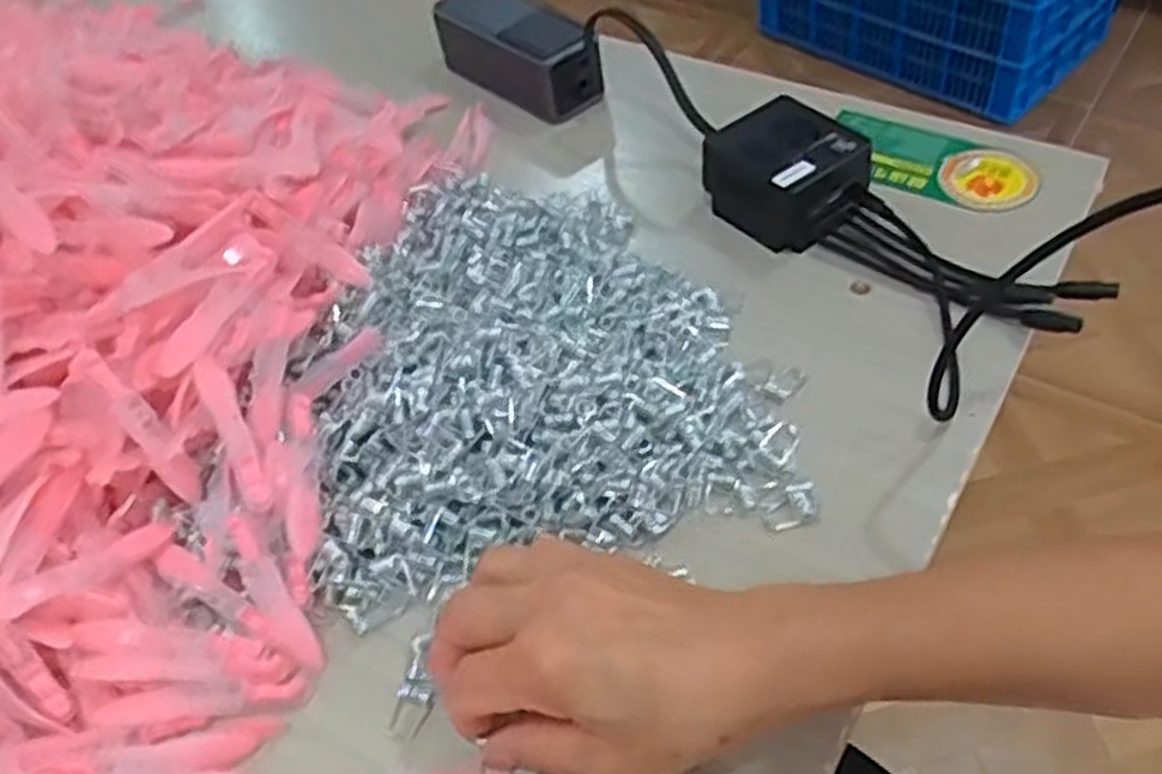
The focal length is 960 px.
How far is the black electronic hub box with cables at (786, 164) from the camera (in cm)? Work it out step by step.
Endpoints: (705, 136), (842, 223)
Actual span ~ 9.9 cm
Span in pixels = sqrt((842 - 705)**2 + (223 - 136)**2) = 162 px
Distance = focal length * actual span / span in pixels = 960 * 9.9 / 162 = 58.7 cm
